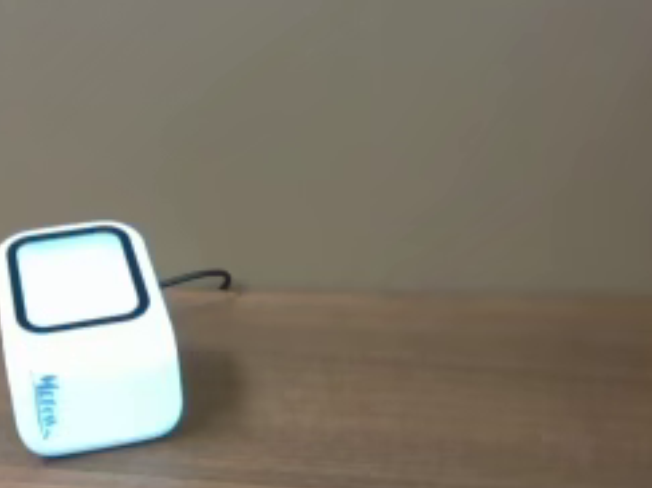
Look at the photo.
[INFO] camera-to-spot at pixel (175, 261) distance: 639 mm
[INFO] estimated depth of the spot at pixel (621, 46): 569 mm
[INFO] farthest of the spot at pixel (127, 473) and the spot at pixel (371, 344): the spot at pixel (371, 344)
